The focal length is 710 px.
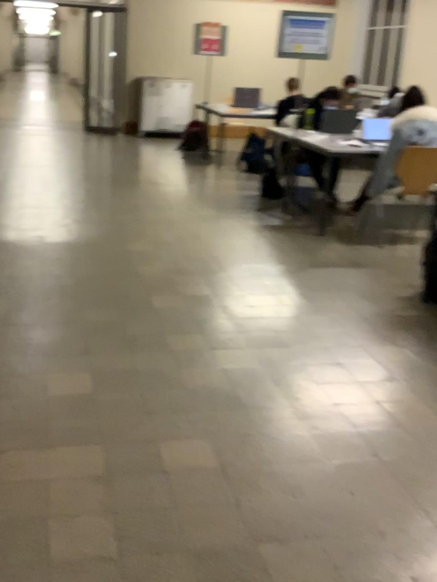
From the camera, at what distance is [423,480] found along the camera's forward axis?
8.38 feet

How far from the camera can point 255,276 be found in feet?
15.1

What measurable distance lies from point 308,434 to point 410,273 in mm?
2443

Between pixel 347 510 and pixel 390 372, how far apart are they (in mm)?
1161

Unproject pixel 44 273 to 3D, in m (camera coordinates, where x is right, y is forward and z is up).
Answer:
(-1.07, 4.31, 0.11)

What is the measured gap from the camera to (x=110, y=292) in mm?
4081

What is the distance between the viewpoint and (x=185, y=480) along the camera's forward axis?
2.42 m

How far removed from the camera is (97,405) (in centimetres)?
285

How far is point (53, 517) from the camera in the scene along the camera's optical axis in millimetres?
2175

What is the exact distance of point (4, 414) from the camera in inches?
107

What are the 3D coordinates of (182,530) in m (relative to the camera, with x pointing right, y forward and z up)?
(-0.11, 2.18, -0.72)

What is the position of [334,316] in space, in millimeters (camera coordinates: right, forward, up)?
(651, 4038, -139)

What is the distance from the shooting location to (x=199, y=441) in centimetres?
266

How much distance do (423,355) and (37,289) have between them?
2126mm

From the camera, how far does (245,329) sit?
3758mm
